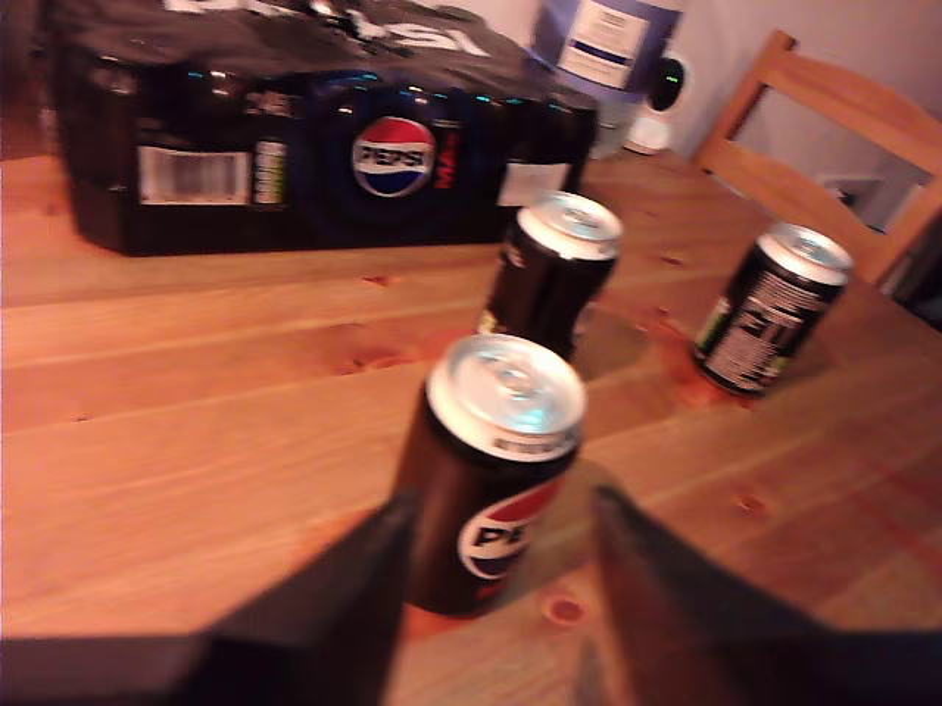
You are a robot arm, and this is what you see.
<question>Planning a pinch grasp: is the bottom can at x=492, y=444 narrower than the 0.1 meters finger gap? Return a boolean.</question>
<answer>true</answer>
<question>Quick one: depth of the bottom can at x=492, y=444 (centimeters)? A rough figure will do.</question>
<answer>Depth: 23 centimeters.</answer>
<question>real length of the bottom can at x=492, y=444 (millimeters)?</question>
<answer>Looks like 121 millimeters.</answer>
